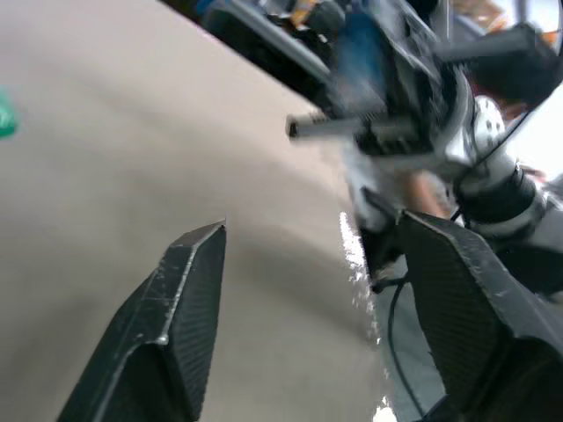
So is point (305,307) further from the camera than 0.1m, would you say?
Yes.
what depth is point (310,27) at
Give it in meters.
Somewhere near 0.161m.
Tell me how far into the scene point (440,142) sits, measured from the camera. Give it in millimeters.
Estimated at 165mm.
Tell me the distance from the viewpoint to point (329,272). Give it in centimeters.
Estimated at 25.4cm.
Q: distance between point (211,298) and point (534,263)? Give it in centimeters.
About 30.5cm, straight-line.
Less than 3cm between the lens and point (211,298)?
No.
